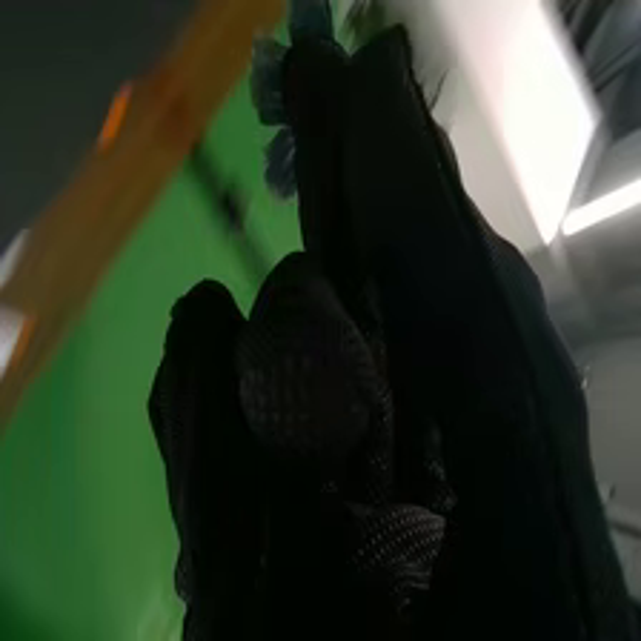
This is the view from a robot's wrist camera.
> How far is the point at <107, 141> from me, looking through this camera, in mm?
around 254 mm
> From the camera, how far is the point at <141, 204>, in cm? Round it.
around 36 cm
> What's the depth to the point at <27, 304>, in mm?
around 266 mm
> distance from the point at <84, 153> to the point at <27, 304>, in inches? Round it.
around 4 in
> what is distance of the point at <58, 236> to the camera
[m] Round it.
around 0.26 m
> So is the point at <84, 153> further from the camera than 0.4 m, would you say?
no
